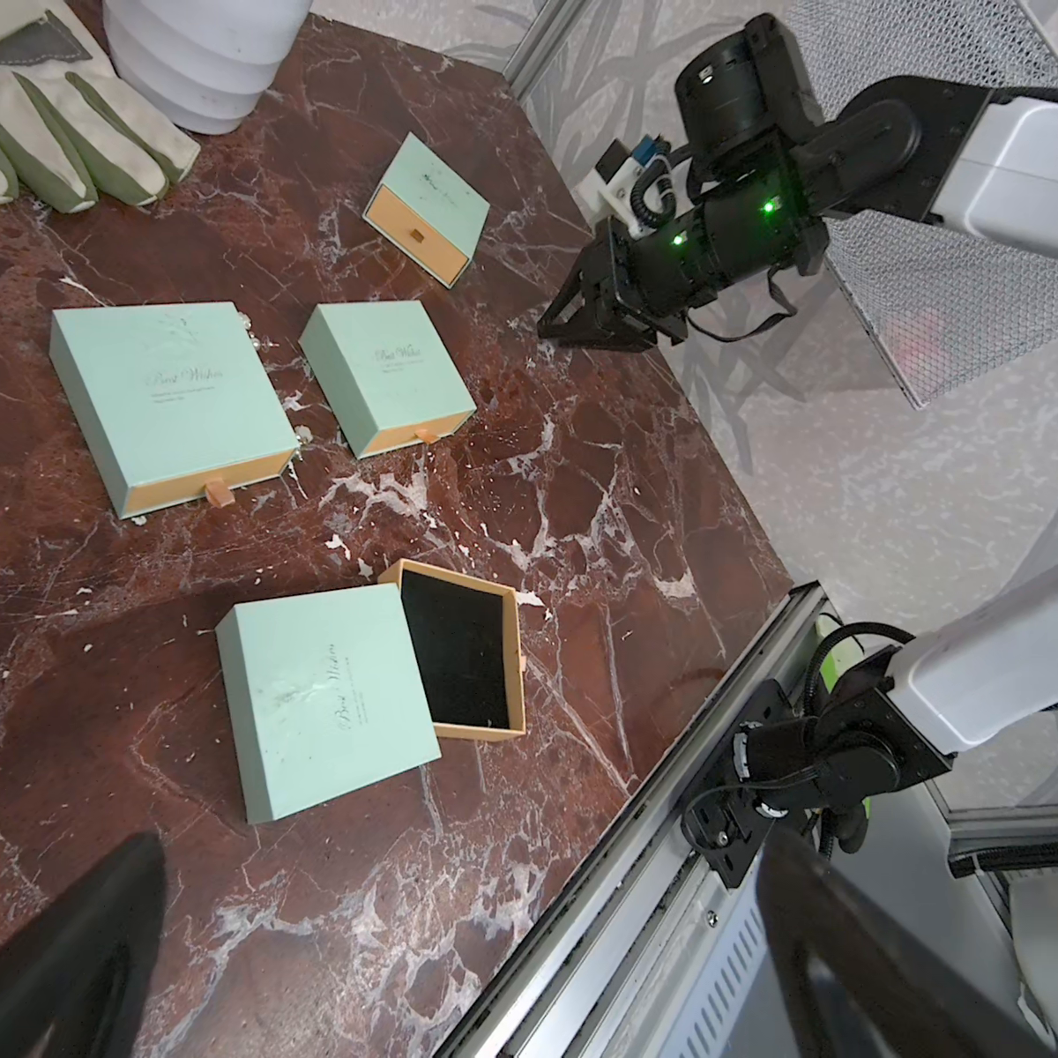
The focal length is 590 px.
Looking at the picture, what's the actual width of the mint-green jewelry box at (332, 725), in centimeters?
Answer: 9.6
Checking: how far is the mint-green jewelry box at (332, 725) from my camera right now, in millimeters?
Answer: 285
